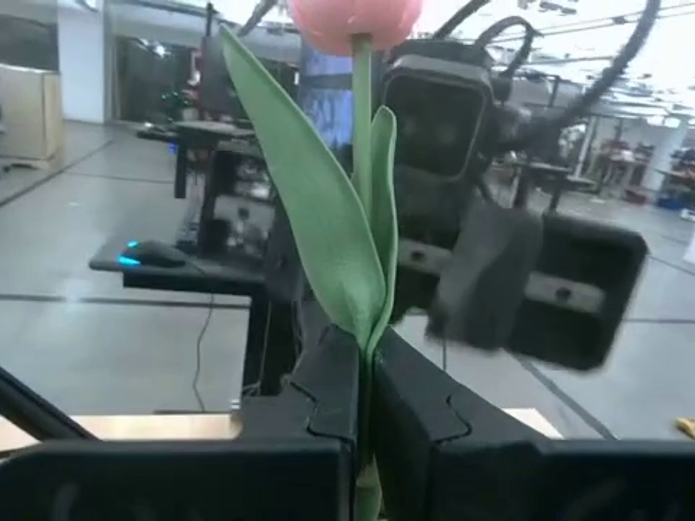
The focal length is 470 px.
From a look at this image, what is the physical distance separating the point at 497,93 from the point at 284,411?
189 millimetres

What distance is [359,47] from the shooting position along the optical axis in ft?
0.38

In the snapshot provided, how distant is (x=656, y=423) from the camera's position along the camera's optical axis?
243.0 centimetres

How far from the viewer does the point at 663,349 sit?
328.1 centimetres

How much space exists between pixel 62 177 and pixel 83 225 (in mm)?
1558

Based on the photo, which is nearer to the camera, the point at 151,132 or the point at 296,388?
the point at 296,388

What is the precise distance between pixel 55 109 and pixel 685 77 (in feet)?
20.95

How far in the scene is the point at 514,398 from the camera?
96.54 inches

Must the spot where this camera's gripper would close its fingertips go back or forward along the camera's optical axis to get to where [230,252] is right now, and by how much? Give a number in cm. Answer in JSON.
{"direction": "forward", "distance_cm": 11.2}

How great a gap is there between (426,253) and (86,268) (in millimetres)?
3184

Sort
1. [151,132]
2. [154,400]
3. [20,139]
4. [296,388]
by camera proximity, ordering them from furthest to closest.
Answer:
[20,139], [151,132], [154,400], [296,388]

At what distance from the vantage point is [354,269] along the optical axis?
98 millimetres

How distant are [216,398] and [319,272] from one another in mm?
2036

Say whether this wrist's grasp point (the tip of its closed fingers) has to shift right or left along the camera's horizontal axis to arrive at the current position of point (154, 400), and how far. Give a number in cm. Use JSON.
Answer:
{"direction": "left", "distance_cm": 80.2}

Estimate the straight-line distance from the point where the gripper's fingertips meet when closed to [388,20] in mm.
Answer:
77

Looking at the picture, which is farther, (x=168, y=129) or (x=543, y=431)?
(x=168, y=129)

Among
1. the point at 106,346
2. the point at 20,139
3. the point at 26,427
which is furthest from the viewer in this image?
the point at 20,139

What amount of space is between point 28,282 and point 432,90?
3049mm

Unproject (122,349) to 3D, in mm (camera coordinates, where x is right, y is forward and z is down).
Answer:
(-1081, 2172, 427)

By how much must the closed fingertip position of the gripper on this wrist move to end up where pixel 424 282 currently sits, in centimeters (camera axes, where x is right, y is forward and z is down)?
(3.2, 10.5, -0.9)

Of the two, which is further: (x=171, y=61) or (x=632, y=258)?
(x=171, y=61)

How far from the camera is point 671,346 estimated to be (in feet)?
11.00

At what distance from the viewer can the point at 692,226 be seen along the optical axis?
5229 mm

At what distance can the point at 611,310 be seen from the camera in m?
0.20

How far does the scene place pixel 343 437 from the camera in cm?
5.9

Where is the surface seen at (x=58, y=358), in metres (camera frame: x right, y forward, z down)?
(-1.297, 2.006, 0.439)

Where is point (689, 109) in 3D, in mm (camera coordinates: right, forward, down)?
(3406, 4898, -1510)
